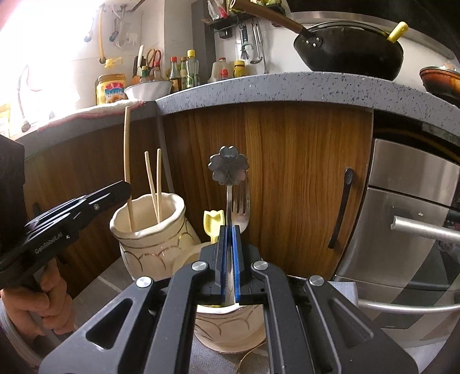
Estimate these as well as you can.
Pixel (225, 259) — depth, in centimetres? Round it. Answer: 9 centimetres
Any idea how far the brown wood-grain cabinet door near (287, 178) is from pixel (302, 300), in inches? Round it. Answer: 10 inches
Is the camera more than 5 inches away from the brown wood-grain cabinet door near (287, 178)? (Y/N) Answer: Y
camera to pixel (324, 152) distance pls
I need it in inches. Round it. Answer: 10 inches
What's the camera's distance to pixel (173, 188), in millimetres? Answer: 517 millimetres
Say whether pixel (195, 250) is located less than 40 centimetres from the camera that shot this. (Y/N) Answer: Y
